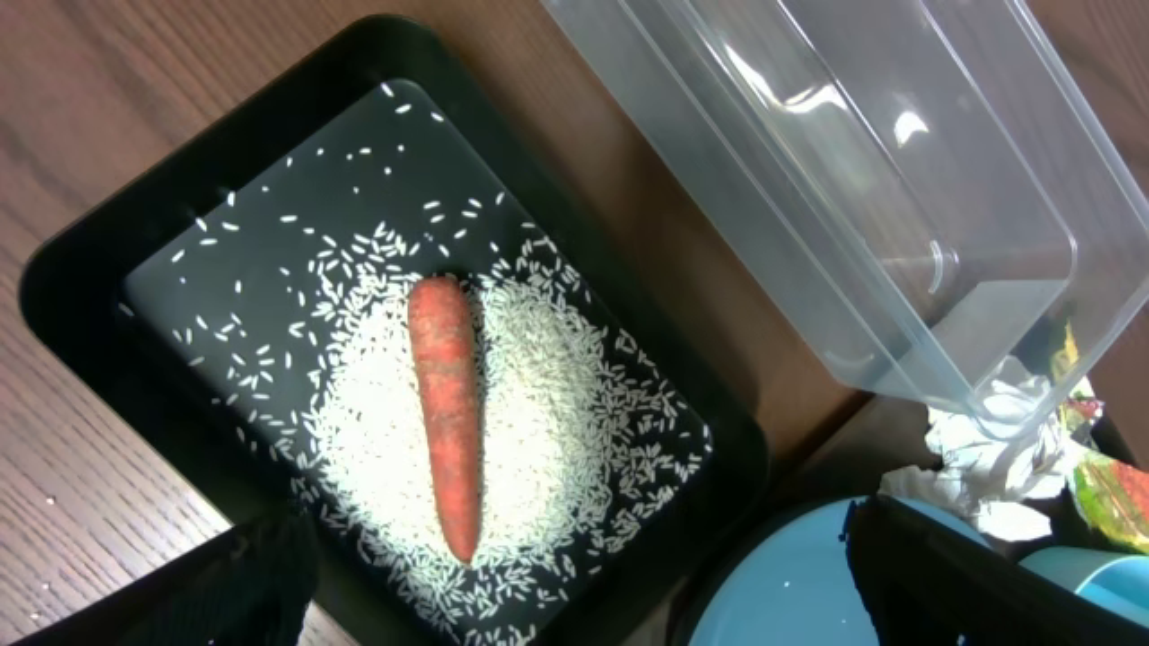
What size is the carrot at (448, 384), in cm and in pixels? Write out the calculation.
Actual size ~ 12.8 cm
Endpoints: (433, 279), (473, 555)
Size in the image = sqrt((473 - 433)**2 + (555 - 279)**2) = 279 px
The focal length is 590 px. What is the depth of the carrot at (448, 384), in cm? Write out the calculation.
Distance = focal length * actual size / size in the image = 590 * 12.8 / 279 = 27.1 cm
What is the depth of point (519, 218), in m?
0.29
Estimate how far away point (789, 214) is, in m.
0.24
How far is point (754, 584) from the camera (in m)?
0.30
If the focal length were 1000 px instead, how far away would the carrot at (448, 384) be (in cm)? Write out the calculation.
Distance = focal length * actual size / size in the image = 1000 * 12.8 / 279 = 45.9 cm
